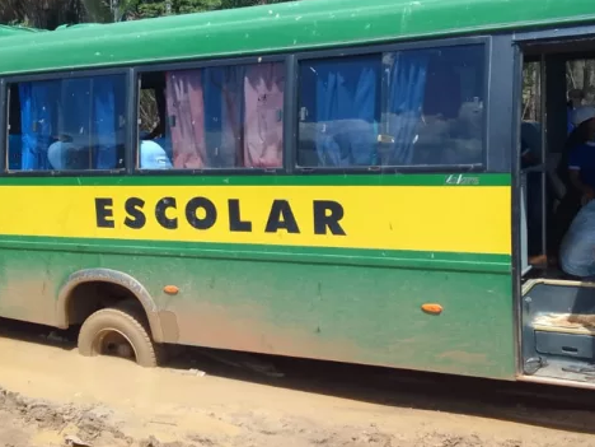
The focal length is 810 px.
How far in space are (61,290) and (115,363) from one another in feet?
2.54

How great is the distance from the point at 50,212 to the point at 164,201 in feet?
4.13

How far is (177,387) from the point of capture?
6514mm

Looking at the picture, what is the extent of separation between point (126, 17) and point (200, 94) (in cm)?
1655

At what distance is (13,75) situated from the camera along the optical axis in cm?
720

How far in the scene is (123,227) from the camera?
6.64 metres

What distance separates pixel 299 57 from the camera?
5.72 meters

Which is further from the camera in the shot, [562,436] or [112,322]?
[112,322]

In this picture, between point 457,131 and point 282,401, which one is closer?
point 457,131

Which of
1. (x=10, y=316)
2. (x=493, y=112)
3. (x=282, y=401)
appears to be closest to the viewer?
(x=493, y=112)

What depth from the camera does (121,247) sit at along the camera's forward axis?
6672mm

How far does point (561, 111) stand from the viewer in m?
6.62

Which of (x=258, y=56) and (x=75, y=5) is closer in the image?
(x=258, y=56)

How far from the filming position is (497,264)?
5.06 meters

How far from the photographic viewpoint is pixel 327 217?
18.6 ft

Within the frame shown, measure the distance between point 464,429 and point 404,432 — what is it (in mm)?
401

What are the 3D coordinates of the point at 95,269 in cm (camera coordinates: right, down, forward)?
(-167, 38, 681)

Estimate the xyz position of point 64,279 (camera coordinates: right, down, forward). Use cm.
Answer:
(-200, 48, 705)

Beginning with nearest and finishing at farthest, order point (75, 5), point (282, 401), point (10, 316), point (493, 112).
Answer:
point (493, 112) → point (282, 401) → point (10, 316) → point (75, 5)

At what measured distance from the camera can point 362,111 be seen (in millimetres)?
5523

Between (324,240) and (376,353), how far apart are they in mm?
863

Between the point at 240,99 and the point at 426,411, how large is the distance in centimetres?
262

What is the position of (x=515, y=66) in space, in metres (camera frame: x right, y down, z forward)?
(1.35, -0.97, 4.99)
